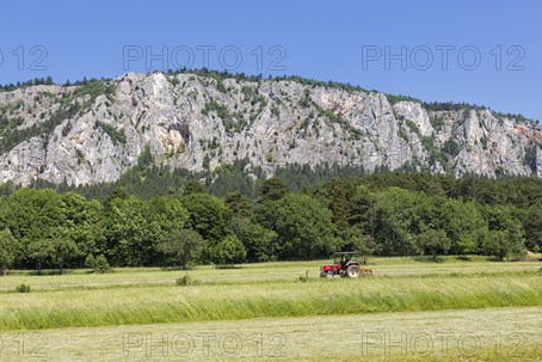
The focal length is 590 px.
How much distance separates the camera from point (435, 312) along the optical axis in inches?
1259

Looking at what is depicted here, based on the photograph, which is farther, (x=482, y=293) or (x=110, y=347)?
(x=482, y=293)

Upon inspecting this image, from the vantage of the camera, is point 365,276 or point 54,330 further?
point 365,276

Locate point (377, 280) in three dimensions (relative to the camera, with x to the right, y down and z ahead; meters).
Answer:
(7.00, 6.52, 39.30)

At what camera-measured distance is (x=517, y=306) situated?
3485 centimetres

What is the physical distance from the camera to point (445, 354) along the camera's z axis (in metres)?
18.7

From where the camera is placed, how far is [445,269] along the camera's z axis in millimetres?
72801

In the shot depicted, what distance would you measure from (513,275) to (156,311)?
2721 centimetres

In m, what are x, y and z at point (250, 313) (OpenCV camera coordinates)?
(-1.12, 7.07, 31.48)

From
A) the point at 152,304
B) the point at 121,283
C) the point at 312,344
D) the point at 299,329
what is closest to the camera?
the point at 312,344

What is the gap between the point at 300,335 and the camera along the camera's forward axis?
77.8ft

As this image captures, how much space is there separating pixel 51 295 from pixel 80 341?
10.2m

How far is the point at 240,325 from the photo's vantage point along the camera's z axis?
90.5 ft

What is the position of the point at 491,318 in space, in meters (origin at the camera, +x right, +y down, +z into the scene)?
(10.48, 6.56, 28.81)

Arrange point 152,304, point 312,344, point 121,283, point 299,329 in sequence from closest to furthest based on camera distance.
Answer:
1. point 312,344
2. point 299,329
3. point 152,304
4. point 121,283

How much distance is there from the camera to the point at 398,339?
22.1m

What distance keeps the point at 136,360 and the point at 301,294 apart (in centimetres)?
1571

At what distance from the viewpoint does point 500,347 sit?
2024 cm

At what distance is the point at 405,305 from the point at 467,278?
7.47 meters

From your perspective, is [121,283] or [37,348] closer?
[37,348]

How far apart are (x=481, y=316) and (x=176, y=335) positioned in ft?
50.5

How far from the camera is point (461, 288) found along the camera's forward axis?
117 feet

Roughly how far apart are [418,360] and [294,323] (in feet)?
35.4
